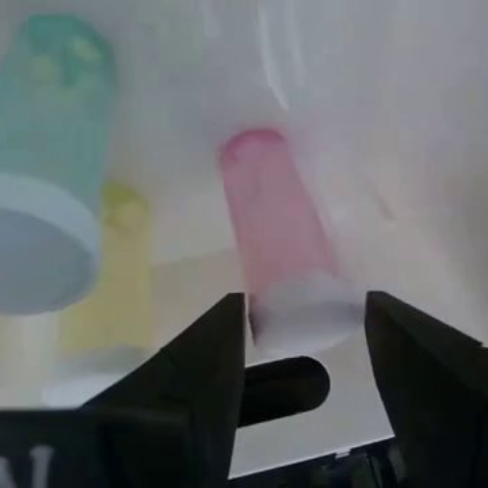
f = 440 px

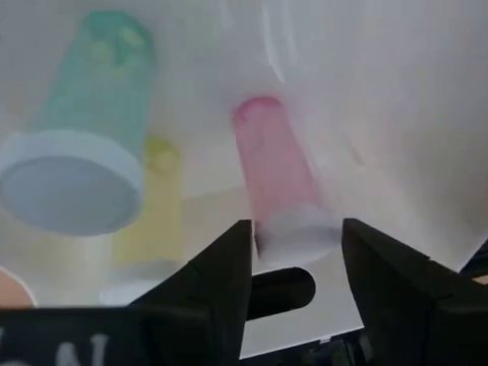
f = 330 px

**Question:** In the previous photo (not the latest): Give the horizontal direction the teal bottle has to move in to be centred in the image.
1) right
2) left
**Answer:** 1

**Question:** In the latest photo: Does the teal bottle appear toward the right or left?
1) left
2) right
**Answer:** 1

